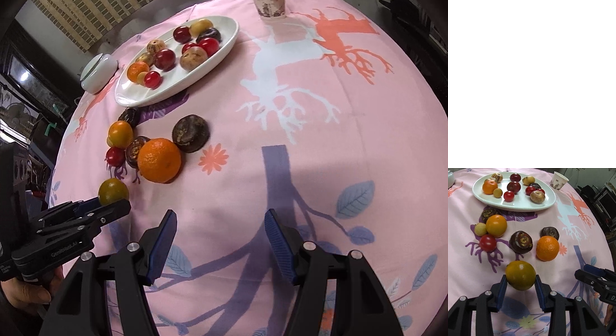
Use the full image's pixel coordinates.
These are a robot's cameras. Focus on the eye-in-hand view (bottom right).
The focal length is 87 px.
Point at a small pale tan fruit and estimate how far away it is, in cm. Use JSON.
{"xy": [480, 229], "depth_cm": 14.1}
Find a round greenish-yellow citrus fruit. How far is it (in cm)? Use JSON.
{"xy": [520, 275], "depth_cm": 10.0}
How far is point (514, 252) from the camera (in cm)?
16.4
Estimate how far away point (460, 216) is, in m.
0.16
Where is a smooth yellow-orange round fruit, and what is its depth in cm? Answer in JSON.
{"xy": [496, 226], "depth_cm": 13.7}
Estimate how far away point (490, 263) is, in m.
0.15
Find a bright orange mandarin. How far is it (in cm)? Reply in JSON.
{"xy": [547, 248], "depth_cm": 14.2}
